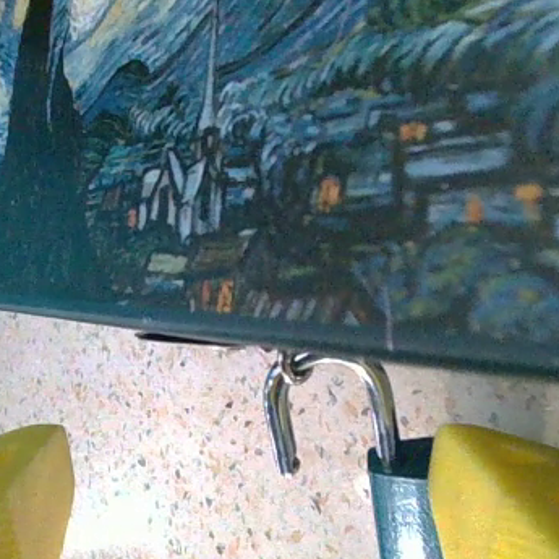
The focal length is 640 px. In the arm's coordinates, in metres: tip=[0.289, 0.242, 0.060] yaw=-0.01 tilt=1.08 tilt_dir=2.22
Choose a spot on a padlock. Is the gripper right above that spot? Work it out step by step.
Padlock: pixel (405, 538)
Going straight down, the gripper lands at: (371, 450)
Offset right in the image ≈ 0.006 m
Offset up in the image ≈ -0.013 m
Image right, in the arm's axes = (cos(yaw), sin(yaw)) = (cos(-0.01), sin(-0.01)) = (1.000, -0.010)
Image up, in the arm's axes = (-sin(yaw), cos(yaw)) = (0.010, 1.000)
Move = offset right * image right + offset up * image up = 0.006 * (1.000, -0.010) + (-0.013) * (0.010, 1.000) = (0.006, -0.013) m
Target = tip + move = (0.289, 0.242) + (0.006, -0.013) = (0.295, 0.229) m
Distance to move = sqrt(0.006^2 + (-0.013)^2) = 0.014 m
Lined up (within 0.02 m)? 0.014 < 0.02, so yes
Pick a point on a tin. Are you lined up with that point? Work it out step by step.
Tin: pixel (399, 68)
Going straight down, the gripper lands at: (371, 450)
Offset right in the image ≈ 0.047 m
Offset up in the image ≈ 0.034 m
Image right, in the arm's axes = (cos(yaw), sin(yaw)) = (cos(-0.01), sin(-0.01)) = (1.000, -0.010)
Image up, in the arm's axes = (-sin(yaw), cos(yaw)) = (0.010, 1.000)
Move = offset right * image right + offset up * image up = 0.047 * (1.000, -0.010) + 0.034 * (0.010, 1.000) = (0.047, 0.034) m
Target = tip + move = (0.289, 0.242) + (0.047, 0.034) = (0.336, 0.276) m
Distance to move = sqrt(0.047^2 + 0.034^2) = 0.058 m
Lined up (within 0.02 m)? 0.058 >= 0.02, so no
